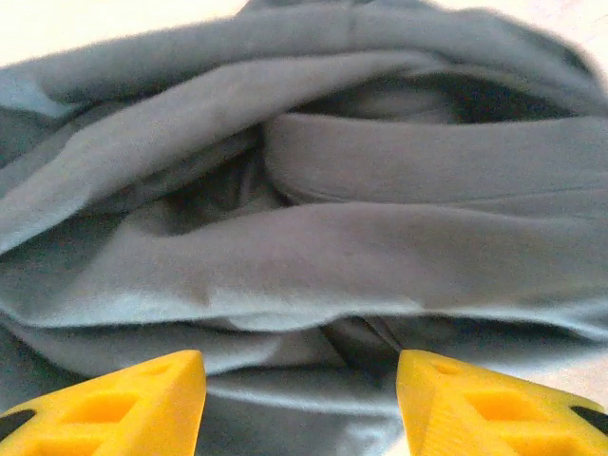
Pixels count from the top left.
depth of point x=524, y=258
Roughly is fine. Reply in plain English.
Judging by eye, point x=524, y=258 is 90 mm from the camera.
depth of point x=408, y=390
Roughly is fine. Reply in plain English.
Judging by eye, point x=408, y=390 is 86 mm from the camera.
depth of point x=258, y=351
Roughly is fine. Reply in plain English.
Judging by eye, point x=258, y=351 is 128 mm from the camera.
